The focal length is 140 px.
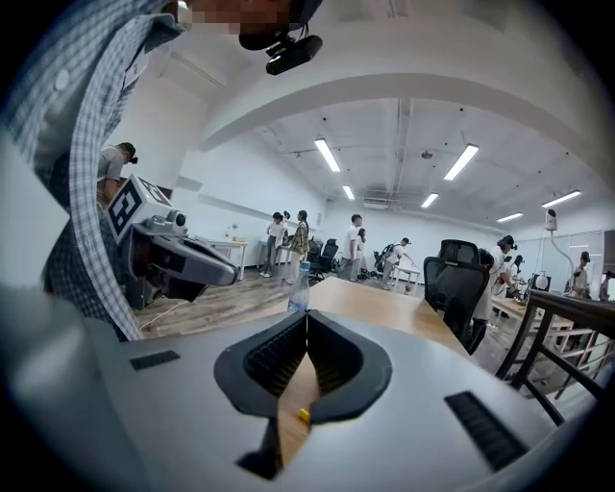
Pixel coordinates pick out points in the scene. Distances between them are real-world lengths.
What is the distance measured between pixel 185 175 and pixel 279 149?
238.9cm

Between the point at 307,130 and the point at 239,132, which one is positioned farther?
the point at 307,130

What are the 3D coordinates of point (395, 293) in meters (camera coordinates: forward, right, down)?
(1.003, 0.680, 0.390)

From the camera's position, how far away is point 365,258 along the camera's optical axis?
5558mm

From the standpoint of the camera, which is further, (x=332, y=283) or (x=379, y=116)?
(x=379, y=116)

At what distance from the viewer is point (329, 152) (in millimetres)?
2603

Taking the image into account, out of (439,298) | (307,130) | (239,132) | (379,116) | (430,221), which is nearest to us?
(439,298)

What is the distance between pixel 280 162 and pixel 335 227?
11.625 ft

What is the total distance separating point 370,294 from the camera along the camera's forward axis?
91.8 cm

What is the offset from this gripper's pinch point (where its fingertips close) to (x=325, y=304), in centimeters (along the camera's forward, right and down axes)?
(58.2, 9.1, 24.9)

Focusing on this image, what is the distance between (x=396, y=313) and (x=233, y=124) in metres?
2.142

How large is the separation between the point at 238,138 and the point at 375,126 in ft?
8.783

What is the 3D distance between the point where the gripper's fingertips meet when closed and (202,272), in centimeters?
11.6

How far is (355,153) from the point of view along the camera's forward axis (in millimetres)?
3226

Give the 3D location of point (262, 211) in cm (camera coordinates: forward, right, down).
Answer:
(338.9, -111.1, -77.7)

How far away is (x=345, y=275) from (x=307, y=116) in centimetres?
316.7

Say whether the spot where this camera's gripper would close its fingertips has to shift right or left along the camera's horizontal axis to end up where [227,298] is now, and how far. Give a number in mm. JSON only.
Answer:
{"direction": "left", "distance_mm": 1151}

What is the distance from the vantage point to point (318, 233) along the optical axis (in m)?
6.248

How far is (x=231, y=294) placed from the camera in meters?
1.976

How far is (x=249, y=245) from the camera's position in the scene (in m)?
3.289

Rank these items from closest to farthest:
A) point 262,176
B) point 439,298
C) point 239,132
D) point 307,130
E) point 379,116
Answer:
point 439,298
point 239,132
point 379,116
point 307,130
point 262,176

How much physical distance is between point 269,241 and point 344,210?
12.730 feet

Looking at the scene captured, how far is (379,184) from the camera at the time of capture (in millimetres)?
4594

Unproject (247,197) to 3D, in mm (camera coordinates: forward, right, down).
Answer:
(2930, -1325, -1006)

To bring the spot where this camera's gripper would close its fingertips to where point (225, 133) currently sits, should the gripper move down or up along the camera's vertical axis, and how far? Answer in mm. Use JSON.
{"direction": "up", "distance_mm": 1366}

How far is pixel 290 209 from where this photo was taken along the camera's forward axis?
4297 mm

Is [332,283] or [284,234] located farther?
[284,234]
